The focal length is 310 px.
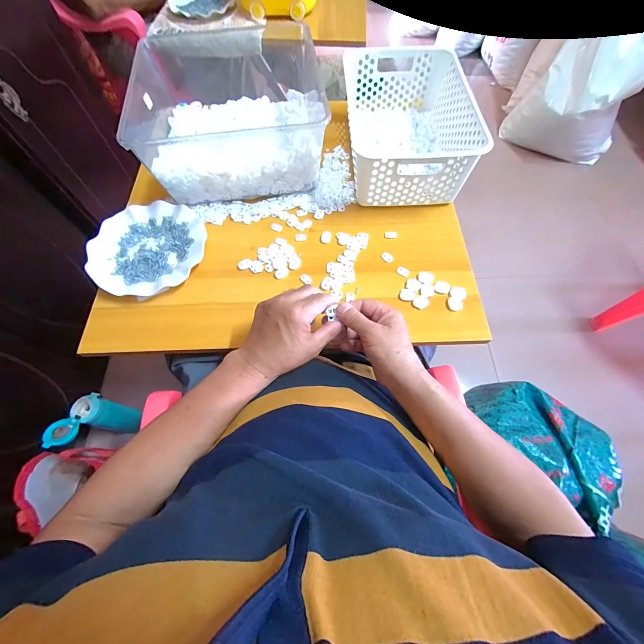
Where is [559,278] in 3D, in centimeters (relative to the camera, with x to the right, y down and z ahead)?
(85.9, -15.8, 110.7)

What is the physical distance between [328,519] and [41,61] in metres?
1.077

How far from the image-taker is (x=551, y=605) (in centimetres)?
17.7

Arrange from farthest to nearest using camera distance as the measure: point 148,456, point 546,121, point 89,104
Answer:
point 546,121 > point 89,104 > point 148,456

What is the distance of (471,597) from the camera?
16.5cm

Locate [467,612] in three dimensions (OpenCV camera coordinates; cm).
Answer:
(7.4, 14.9, 15.7)

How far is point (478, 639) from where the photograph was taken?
0.147 m

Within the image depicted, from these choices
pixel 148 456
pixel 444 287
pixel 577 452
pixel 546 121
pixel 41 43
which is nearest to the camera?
pixel 148 456

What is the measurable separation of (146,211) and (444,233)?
512mm

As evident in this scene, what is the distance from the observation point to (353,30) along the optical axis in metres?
0.911

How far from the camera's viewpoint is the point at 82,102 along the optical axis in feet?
2.633

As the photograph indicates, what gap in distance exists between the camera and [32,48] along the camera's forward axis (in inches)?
26.40

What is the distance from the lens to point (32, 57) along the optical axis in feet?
2.186

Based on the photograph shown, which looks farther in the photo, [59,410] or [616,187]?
[616,187]

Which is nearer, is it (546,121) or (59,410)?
(59,410)

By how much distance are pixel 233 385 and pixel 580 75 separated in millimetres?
1522

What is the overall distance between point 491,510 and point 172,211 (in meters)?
0.620

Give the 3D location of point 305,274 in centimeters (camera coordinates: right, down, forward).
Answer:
(-2.7, -7.6, 49.0)

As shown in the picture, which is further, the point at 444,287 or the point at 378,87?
the point at 378,87

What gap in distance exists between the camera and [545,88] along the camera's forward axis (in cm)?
118.0

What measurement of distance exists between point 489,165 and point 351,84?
100.3 cm

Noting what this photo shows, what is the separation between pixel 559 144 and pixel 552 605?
164.1cm

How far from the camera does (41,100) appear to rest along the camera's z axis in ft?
2.227
